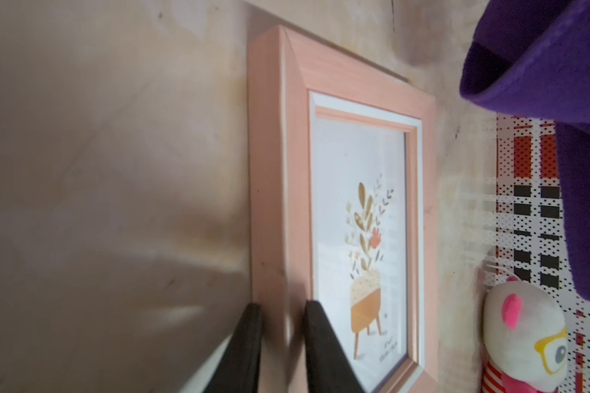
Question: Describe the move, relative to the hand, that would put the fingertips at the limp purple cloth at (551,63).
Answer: Right by 0.119 m, then up by 0.078 m, then forward by 0.056 m

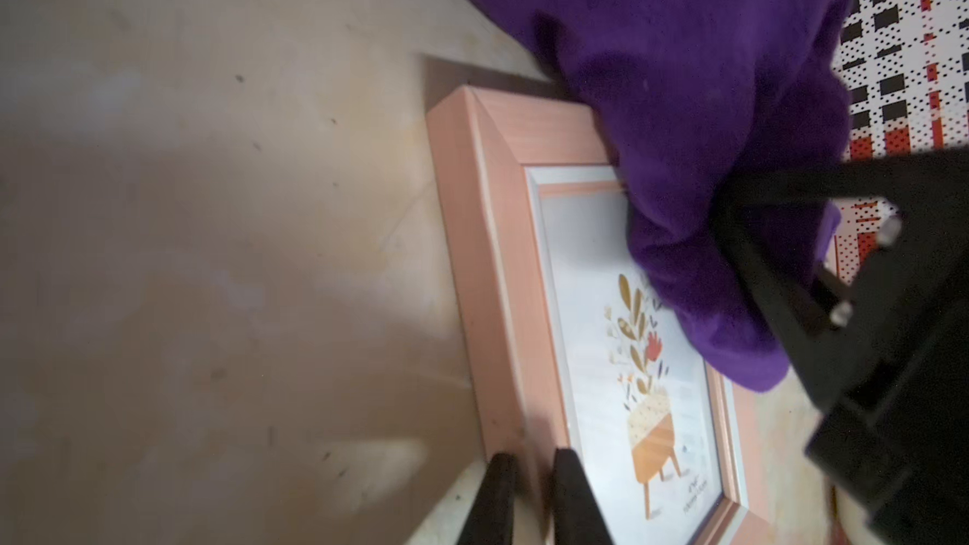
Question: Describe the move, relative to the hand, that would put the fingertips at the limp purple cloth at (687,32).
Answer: Right by 0.040 m, then up by 0.095 m, then forward by 0.044 m

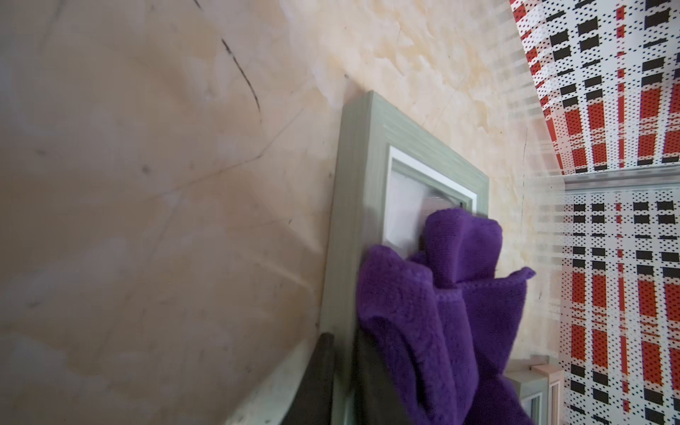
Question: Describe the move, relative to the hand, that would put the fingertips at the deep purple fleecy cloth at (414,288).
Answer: Right by 0.026 m, then up by 0.025 m, then forward by 0.003 m

